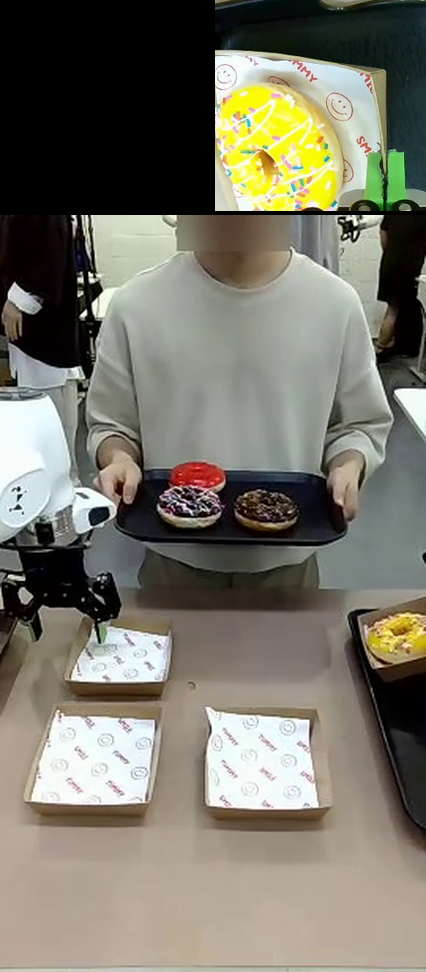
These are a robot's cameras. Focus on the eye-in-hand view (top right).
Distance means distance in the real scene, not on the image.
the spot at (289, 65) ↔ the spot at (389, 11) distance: 67 millimeters
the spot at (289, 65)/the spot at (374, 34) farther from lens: the spot at (374, 34)
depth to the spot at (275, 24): 196 millimeters
